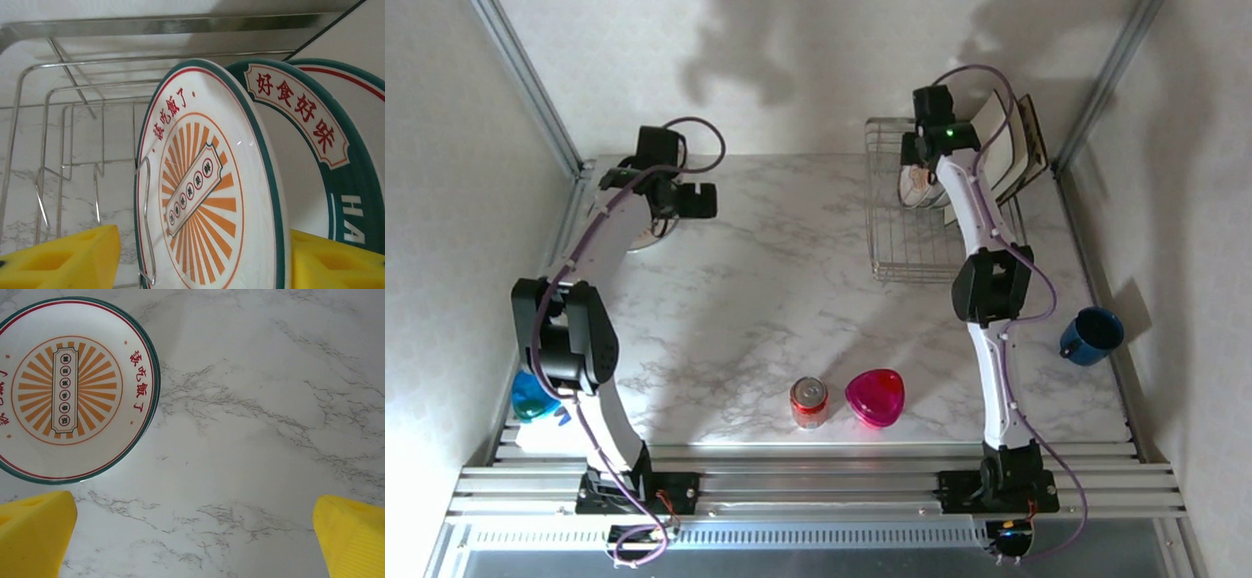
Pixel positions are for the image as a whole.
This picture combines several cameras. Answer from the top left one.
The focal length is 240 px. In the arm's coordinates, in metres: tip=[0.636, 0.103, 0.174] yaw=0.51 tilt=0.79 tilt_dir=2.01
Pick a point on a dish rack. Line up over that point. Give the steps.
Dish rack: pixel (78, 120)
Going straight down, the gripper lands at: (187, 236)
Error right in the picture ≈ -0.118 m
Error up in the picture ≈ 0.120 m
Picture right, in the arm's axes = (cos(yaw), sin(yaw)) = (cos(0.51), sin(0.51)) = (0.873, 0.488)
Picture up, in the arm's axes = (-sin(yaw), cos(yaw)) = (-0.488, 0.873)
Move = error right · picture right + error up · picture up = -0.118 · (0.873, 0.488) + 0.120 · (-0.488, 0.873) = (-0.162, 0.047) m
New position = tip + move = (0.636, 0.103) + (-0.162, 0.047) = (0.474, 0.150) m
Distance to move = √((-0.162)² + 0.047²) = 0.169 m
Already lined up (within 0.02 m)? 0.169 ≥ 0.02, so no
